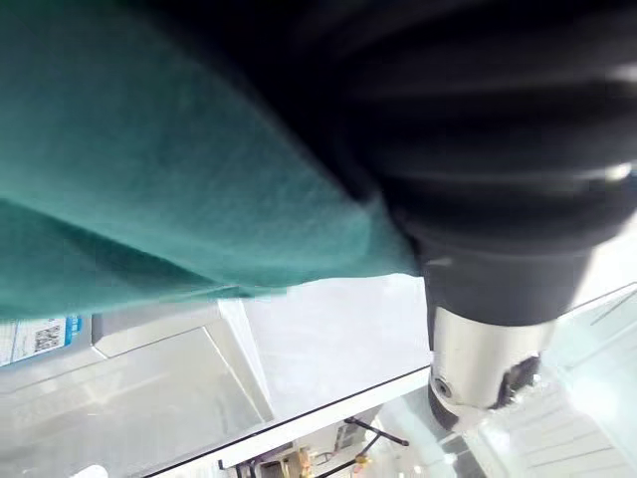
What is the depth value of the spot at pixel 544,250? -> 3.3 inches
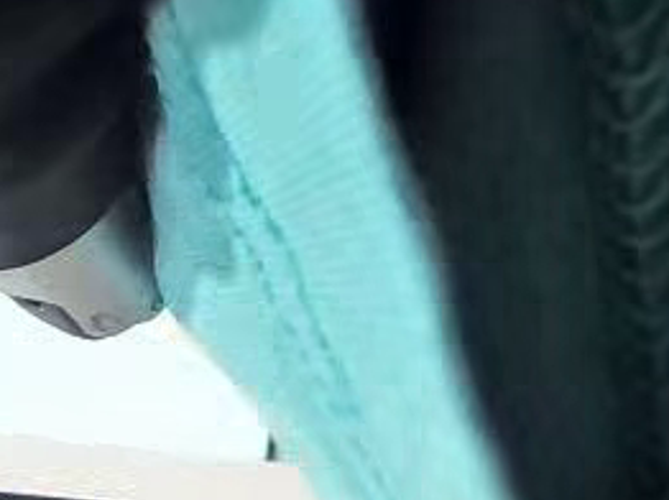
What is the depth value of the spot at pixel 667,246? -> 2.6 inches
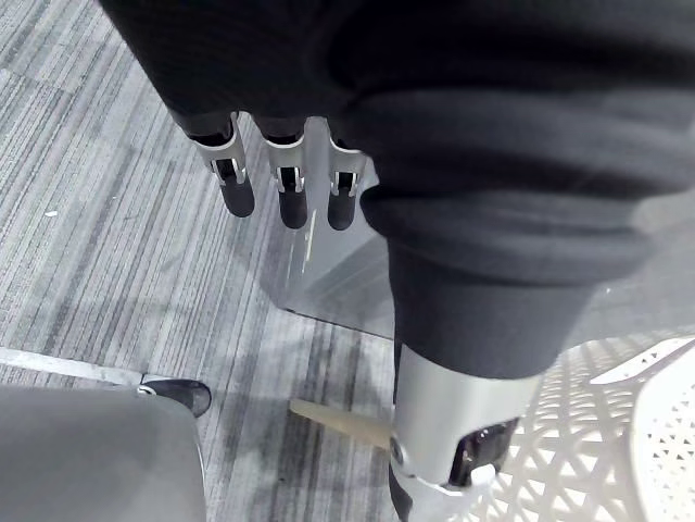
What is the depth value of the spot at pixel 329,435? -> 23.3 inches
